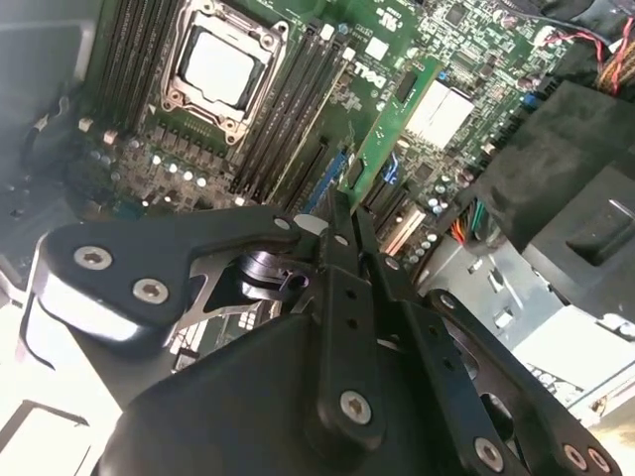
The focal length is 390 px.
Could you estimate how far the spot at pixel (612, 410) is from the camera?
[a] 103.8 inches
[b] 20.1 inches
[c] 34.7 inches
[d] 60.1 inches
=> b
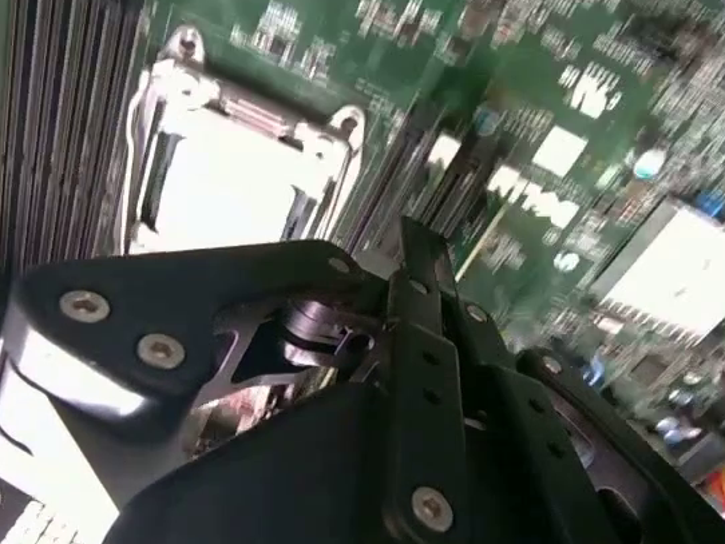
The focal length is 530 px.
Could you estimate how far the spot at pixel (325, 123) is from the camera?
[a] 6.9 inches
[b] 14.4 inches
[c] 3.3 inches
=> a
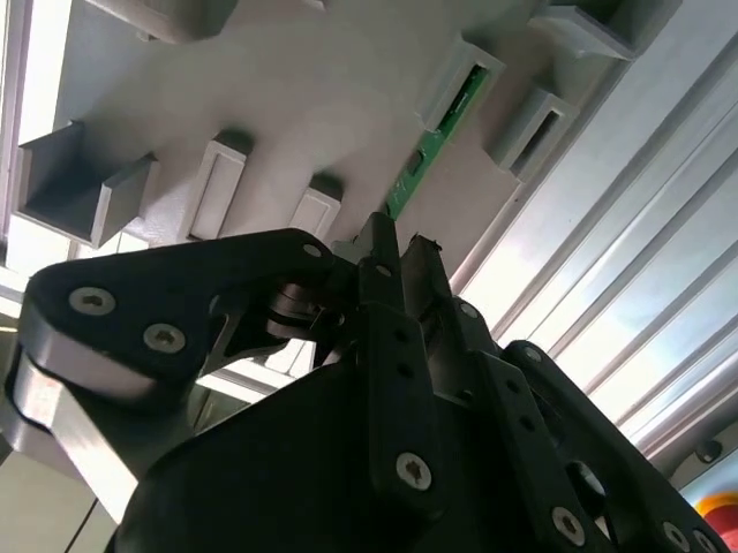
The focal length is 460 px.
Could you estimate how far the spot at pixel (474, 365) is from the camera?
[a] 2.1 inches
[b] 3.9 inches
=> b
